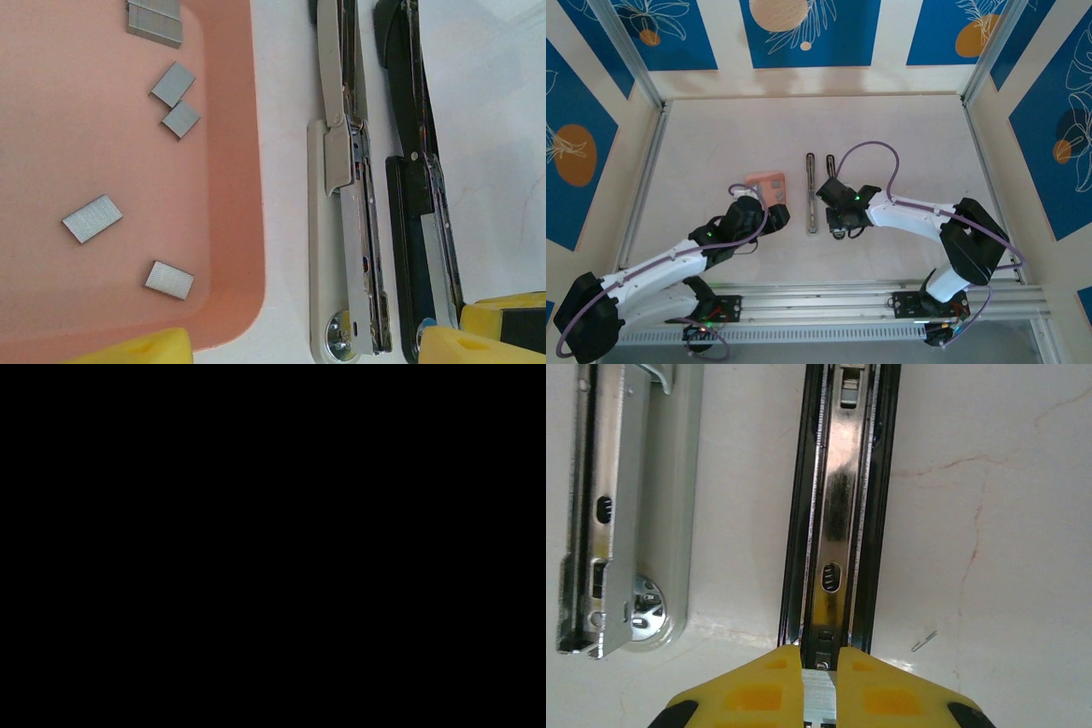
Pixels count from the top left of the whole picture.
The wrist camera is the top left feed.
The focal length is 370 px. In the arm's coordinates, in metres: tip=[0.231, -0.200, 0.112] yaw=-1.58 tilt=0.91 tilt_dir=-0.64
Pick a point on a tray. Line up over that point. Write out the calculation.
Tray: at (246, 172)
Spot straight below the gripper: (216, 333)
Gap right in the image ≈ 0.013 m
Gap up in the image ≈ 0.067 m
Image right, in the arm's axes = (cos(yaw), sin(yaw)) = (cos(-1.58), sin(-1.58)) = (-0.009, -1.000)
Image up, in the arm's axes = (-sin(yaw), cos(yaw)) = (1.000, -0.009)
Move = gap right × image right + gap up × image up = 0.013 × (-0.009, -1.000) + 0.067 × (1.000, -0.009) = (0.067, -0.014) m
New position = tip + move = (0.231, -0.200) + (0.067, -0.014) = (0.298, -0.214) m
Distance to move = √(0.067² + (-0.014)²) = 0.068 m
Lined up before moving (within 0.02 m)? 0.068 ≥ 0.02, so no
